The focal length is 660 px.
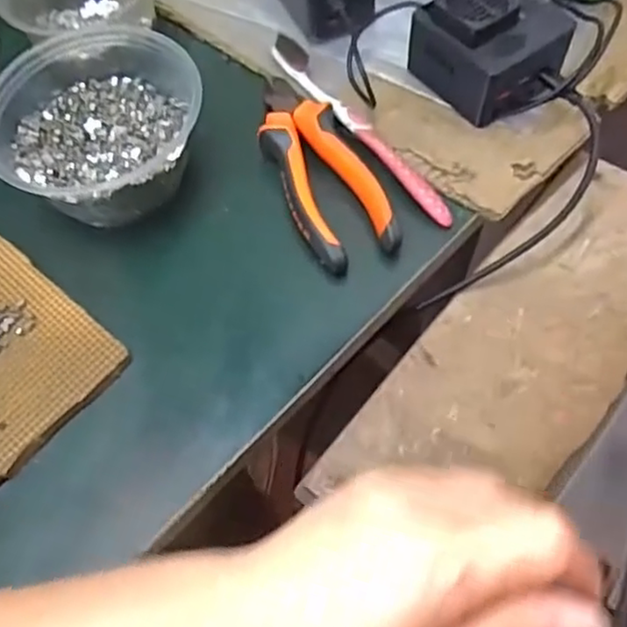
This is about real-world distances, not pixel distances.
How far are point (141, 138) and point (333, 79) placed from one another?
0.14 meters

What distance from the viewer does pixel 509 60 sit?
41.3cm

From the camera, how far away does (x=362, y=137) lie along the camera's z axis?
0.43 m

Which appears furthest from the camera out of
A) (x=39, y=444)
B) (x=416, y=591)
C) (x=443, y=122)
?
(x=443, y=122)

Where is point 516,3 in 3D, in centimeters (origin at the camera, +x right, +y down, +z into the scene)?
(12.3, -18.8, 42.0)

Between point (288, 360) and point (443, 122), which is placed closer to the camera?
point (288, 360)

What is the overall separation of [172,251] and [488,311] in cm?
20.2

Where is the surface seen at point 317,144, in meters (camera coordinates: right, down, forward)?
(0.002, -0.108, 0.430)

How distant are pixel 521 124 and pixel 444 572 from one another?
331 millimetres

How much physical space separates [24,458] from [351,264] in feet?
0.73

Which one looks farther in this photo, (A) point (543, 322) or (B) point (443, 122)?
(B) point (443, 122)

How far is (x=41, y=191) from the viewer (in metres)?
0.39

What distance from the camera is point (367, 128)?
0.44 meters

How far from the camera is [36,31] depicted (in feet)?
1.58

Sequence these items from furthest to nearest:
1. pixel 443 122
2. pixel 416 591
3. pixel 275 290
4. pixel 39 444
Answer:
pixel 443 122
pixel 275 290
pixel 39 444
pixel 416 591

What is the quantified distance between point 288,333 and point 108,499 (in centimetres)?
13.8

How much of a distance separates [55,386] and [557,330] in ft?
0.97

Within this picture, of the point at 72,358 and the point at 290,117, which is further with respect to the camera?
the point at 290,117

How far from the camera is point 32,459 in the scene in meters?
0.35

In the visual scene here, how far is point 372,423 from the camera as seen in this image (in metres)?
0.38

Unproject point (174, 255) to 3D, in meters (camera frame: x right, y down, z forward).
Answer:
(-0.090, -0.037, 0.421)

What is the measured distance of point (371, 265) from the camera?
1.359ft

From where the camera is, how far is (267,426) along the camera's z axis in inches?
14.15
